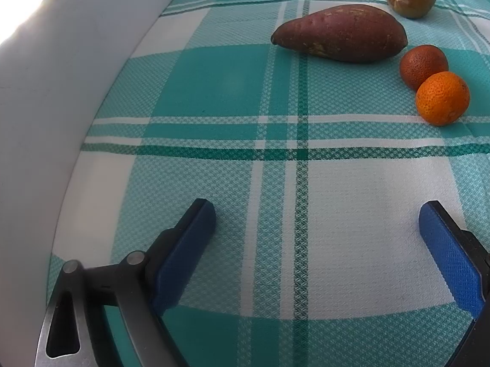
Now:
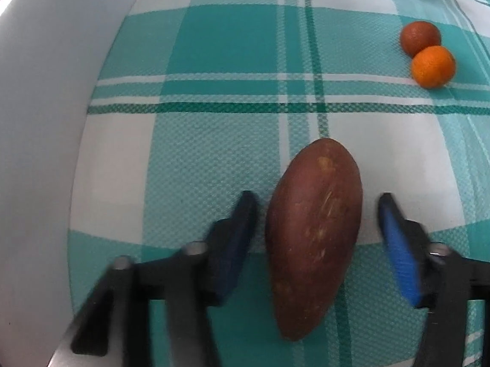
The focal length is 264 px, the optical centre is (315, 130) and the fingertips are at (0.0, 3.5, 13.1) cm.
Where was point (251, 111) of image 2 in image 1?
[225, 158]
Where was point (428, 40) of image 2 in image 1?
[431, 66]
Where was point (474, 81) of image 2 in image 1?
out of view
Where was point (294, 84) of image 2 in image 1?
[275, 127]
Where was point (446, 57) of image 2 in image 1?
[455, 83]
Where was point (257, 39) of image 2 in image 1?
[244, 80]
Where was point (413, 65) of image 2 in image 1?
[417, 99]
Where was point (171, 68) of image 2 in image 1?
[156, 110]
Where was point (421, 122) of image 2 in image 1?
[428, 168]
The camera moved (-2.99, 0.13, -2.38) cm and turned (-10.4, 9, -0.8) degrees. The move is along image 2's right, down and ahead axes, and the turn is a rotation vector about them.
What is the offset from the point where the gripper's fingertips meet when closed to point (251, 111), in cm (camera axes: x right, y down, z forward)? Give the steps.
Same point in image 1: (225, 158)
Lens distortion: small
Corrected for the turn = (225, 158) rotated by (10.4, -9, 0.8) degrees = (176, 108)
Disparity in x = 176 - 251 = -75 px
Pixels from centre = 176 - 315 = -139 px
Depth = (focal length × move right - pixels from centre × move ahead) / disparity = (264 × (-2.99) - (-139) × (-2.38)) / (-75) = (-789.36 - 330.82) / (-75) = -1120.18 / (-75) = 14.9 cm
Right of the camera = (x - centre x) × depth / focal length = (251 - 315) × 14.9 / 264 = -3.6 cm
Down from the camera = (y - centre y) × depth / focal length = (111 - 130) × 14.9 / 264 = -1.1 cm
From the fingertips = (right, down, depth) - fingertips = (-3.6, -1.1, 14.9) - (0.0, 3.5, 13.1) = (-3.6, -4.6, 1.8) cm
Between the fingers? no
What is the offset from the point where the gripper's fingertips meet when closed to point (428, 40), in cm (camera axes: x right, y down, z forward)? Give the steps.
Same point in image 1: (431, 66)
Lens distortion: too large to triangulate
Estimated depth ≈ 16.1 cm
Right of the camera ≈ 7.7 cm
Down from the camera ≈ -6.2 cm
From the fingertips = (right, down, depth) - fingertips = (7.7, -6.2, 16.1) - (0.0, 3.5, 13.1) = (7.7, -9.7, 3.0) cm
Between the fingers? no
